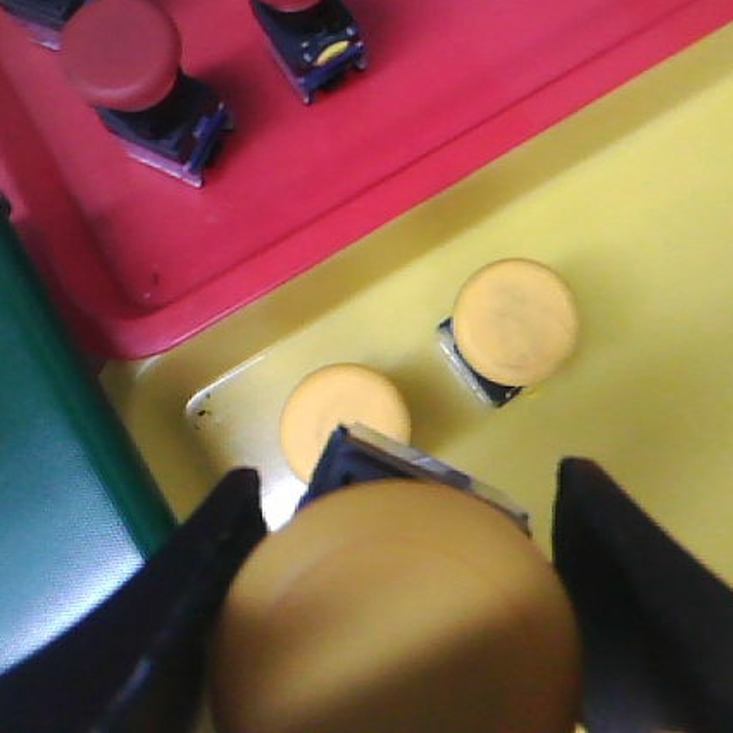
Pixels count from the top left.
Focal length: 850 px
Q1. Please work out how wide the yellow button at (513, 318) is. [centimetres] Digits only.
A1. 3.8

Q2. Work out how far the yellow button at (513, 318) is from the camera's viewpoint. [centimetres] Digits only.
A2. 25.1

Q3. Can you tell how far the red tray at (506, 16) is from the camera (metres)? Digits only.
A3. 0.351

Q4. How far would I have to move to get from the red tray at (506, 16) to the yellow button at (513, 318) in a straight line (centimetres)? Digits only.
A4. 15.8

